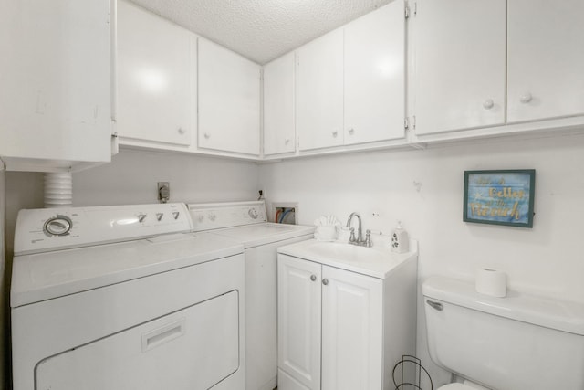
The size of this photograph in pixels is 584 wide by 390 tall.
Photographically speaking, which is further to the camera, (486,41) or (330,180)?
(330,180)

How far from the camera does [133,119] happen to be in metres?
1.39

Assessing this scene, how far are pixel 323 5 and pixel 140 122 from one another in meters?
1.27

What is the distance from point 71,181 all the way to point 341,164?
175 cm

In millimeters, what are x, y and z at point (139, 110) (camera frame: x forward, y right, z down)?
(1404, -882, -490)

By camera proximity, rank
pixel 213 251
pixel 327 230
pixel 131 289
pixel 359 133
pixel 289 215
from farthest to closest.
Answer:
pixel 289 215 → pixel 327 230 → pixel 359 133 → pixel 213 251 → pixel 131 289

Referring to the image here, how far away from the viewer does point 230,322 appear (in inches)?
51.1

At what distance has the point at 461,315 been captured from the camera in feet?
3.94

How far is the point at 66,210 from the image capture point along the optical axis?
127 centimetres

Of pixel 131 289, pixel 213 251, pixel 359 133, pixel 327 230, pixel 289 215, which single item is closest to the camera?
pixel 131 289

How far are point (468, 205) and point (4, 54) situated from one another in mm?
1910

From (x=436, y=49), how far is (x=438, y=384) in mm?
1894

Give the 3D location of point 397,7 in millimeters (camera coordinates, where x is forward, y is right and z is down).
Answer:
(1344, 582, -1033)

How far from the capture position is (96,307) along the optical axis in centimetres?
87

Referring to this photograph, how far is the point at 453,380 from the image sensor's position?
1387 millimetres

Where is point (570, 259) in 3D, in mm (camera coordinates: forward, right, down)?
(1140, 1305, 303)

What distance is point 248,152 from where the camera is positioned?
6.62 feet

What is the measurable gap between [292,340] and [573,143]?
1821 mm

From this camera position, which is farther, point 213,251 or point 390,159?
point 390,159

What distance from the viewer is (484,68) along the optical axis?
3.60 ft

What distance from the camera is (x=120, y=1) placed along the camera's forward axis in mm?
1321

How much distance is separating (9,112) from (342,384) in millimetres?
1752

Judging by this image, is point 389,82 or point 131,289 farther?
point 389,82
